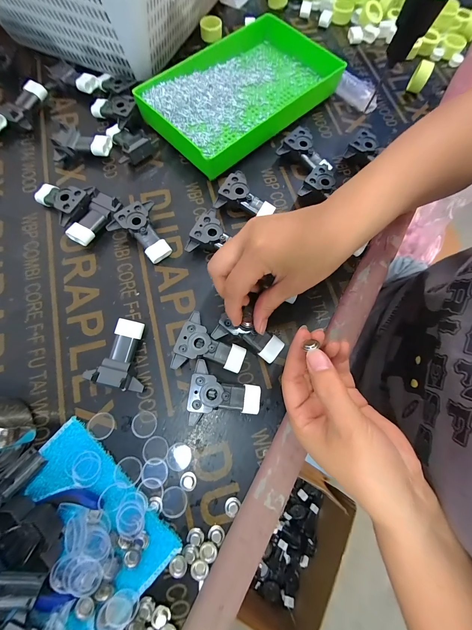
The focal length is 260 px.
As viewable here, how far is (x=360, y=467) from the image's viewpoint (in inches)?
6.57

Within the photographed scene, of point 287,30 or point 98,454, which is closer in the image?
point 98,454

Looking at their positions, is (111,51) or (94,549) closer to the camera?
(94,549)

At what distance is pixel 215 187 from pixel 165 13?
23.1cm

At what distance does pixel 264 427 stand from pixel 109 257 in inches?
9.79

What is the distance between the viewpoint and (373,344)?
0.326 m

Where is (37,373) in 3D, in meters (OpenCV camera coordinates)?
(-0.197, 0.057, 0.254)

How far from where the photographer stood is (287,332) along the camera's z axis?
0.270 metres

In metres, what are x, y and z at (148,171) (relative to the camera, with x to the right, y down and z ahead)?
(-0.113, -0.184, 0.331)

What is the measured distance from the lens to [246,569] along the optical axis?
0.667ft

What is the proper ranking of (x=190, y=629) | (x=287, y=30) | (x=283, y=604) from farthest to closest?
(x=283, y=604)
(x=287, y=30)
(x=190, y=629)

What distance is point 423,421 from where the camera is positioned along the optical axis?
21.0 centimetres

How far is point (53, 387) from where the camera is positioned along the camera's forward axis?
0.251 meters

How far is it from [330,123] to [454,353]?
344 millimetres

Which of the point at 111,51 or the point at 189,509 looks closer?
the point at 189,509

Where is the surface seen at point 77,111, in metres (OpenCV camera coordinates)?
(-0.220, -0.283, 0.358)

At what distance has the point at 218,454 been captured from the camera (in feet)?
0.775

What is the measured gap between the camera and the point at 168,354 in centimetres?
26.2

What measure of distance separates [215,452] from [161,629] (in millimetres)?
127

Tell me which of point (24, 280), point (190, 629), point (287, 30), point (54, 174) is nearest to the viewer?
point (190, 629)

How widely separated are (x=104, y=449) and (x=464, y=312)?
31.7 cm

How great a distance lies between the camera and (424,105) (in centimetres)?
37.6

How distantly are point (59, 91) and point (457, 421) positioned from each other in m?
0.592
